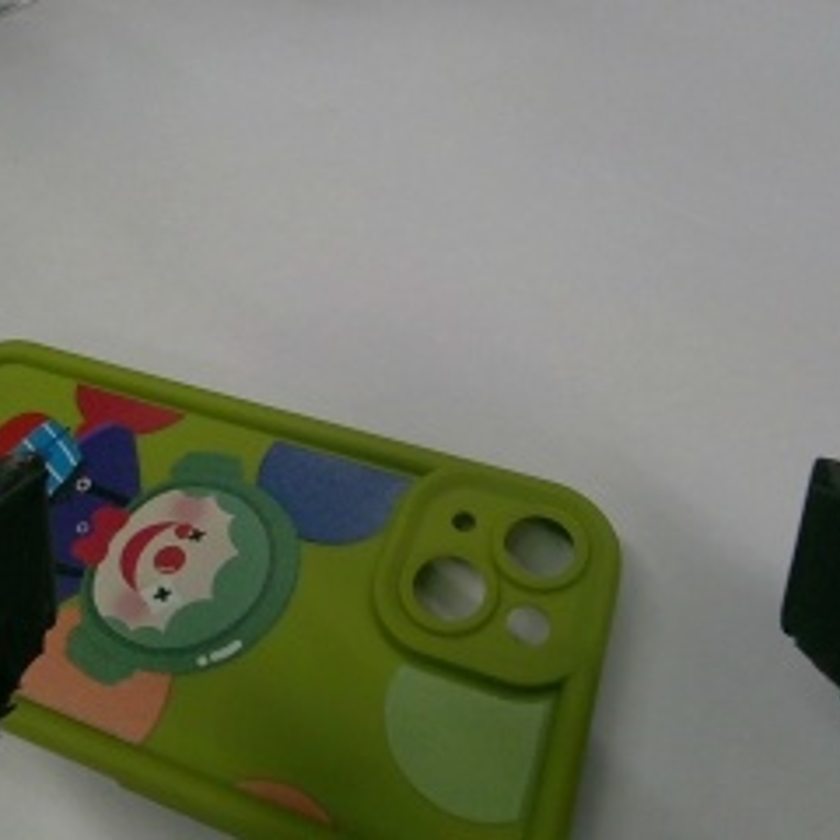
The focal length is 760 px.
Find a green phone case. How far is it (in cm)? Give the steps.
Position in the image: (302, 614)
Endpoints: (148, 795), (253, 403)
Apparent size = √((253 - 148)² + (795 - 403)²) = 406 px
Real size ≈ 7.7 cm
Depth = focal length · real size / apparent size = 760 · 7.7 / 406 = 14.4 cm
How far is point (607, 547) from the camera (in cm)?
13.7
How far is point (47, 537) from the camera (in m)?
0.083
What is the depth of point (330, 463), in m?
0.154
